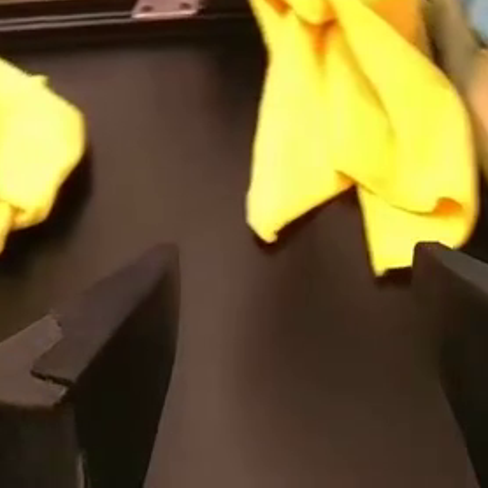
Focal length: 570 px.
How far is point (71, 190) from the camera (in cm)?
33.8
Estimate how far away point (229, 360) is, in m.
0.245
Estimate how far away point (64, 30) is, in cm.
46.8
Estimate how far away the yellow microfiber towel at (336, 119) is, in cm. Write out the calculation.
Physical span ~ 11.2 cm
Edges: (258, 119), (467, 119)
Span in pixels = 467 - 258 = 209 px
Depth = focal length * physical span / span in pixels = 570 * 11.2 / 209 = 30.5 cm
